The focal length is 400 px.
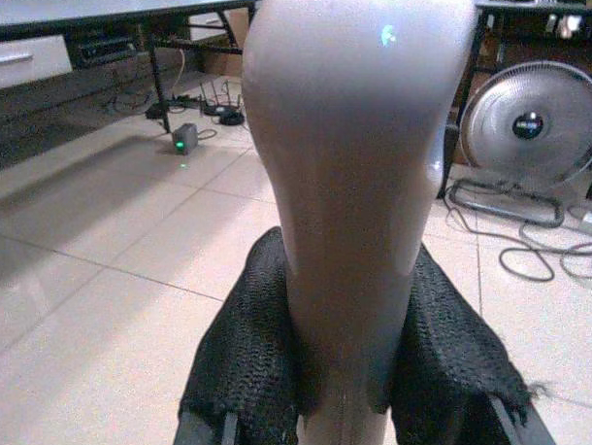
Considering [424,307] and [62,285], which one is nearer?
[424,307]

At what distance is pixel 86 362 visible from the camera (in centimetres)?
85.3

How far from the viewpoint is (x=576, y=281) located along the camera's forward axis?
3.454ft

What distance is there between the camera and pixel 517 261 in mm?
1120

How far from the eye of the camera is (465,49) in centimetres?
6.5

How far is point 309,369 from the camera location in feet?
0.209

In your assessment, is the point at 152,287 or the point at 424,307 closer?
the point at 424,307

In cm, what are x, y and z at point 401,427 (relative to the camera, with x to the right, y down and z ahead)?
(1.8, 3.5, 6.6)

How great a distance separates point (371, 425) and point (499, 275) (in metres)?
1.140

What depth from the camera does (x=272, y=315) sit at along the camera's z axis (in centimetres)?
6.2

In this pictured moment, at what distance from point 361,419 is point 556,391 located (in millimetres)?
942

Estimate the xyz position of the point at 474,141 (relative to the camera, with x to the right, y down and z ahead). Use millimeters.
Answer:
(598, -272, 1312)

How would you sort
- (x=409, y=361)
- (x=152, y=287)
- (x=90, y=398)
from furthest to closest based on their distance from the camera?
(x=152, y=287) > (x=90, y=398) > (x=409, y=361)

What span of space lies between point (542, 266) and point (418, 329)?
1.249 meters

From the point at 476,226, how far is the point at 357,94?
134.1 centimetres

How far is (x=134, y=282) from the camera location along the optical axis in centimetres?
104.8

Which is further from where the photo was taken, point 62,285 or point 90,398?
point 62,285

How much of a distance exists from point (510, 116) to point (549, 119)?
108 mm

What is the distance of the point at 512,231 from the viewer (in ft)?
4.086

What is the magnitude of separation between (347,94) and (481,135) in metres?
1.400

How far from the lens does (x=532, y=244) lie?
119.1 centimetres

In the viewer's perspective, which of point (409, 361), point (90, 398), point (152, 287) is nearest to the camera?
point (409, 361)

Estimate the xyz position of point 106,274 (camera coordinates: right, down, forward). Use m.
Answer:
(-0.513, 0.141, 1.074)
